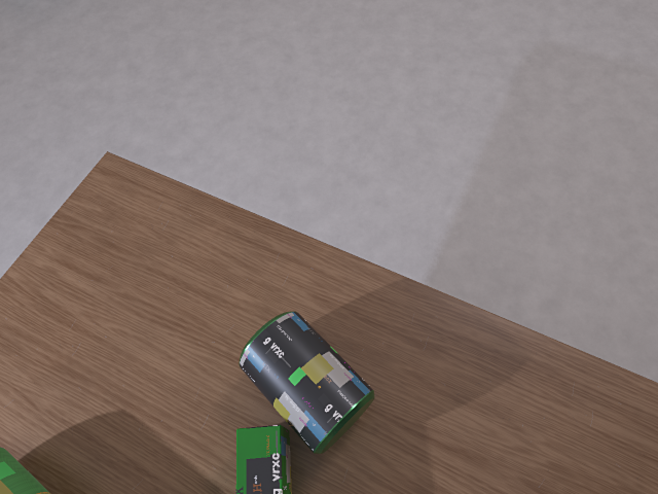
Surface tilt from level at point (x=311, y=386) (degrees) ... 4
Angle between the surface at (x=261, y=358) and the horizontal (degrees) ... 29
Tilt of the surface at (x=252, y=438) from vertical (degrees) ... 90
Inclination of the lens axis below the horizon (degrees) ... 64
